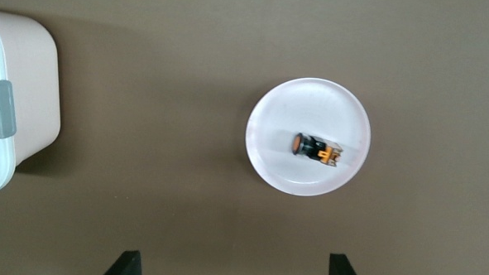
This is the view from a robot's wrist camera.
You point straight at the small pink plate at 323,103 after moving 4 in right and 3 in up.
You point straight at the orange switch at 316,148 after moving 4 in right and 1 in up.
You point straight at the white box at 21,93 after moving 11 in left and 4 in up.
The range from the camera to the orange switch at 316,148 is 18 in.
In the pointing direction, the distance still to close between the jaws and the small pink plate at 323,103 is 13 in.
